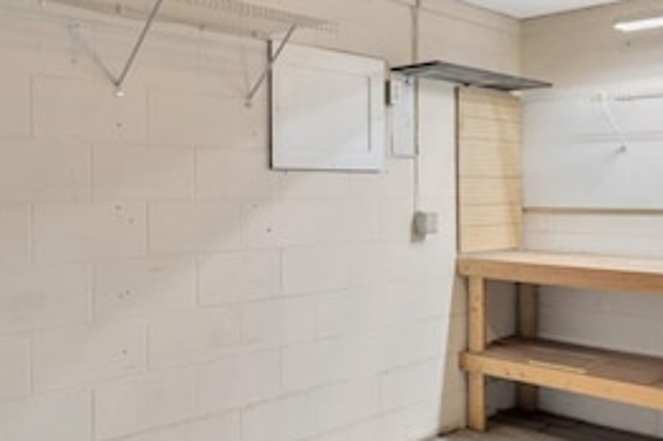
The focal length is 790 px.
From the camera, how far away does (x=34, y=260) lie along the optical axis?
105 inches

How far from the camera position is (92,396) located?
9.29 ft

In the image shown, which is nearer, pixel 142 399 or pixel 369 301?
pixel 142 399

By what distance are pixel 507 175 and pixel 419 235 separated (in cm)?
91

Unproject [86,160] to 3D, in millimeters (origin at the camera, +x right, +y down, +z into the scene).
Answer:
(-848, -214, 2796)

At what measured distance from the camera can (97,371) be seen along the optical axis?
9.33 ft

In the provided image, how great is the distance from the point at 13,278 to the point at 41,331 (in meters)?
0.20

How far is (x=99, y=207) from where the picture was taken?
283cm

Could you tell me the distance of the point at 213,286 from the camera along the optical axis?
319 centimetres

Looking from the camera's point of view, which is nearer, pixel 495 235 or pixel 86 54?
pixel 86 54

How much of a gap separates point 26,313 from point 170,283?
0.55 m

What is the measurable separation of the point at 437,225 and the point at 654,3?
1670 mm

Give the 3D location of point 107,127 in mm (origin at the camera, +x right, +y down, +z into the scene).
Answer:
(-793, -335, 2845)

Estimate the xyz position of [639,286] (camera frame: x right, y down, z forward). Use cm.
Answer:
(139, 29, 350)

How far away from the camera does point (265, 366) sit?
3.41 metres

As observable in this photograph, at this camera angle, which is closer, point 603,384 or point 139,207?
point 139,207

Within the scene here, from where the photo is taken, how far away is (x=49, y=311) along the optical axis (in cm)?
271

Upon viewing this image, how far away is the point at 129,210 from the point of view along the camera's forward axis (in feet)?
9.55

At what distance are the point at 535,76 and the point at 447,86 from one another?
730 millimetres

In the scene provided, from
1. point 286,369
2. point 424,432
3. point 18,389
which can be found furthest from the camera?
point 424,432

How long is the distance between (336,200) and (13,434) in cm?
168

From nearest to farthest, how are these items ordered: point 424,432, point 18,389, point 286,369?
point 18,389 < point 286,369 < point 424,432

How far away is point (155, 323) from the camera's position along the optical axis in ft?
9.85
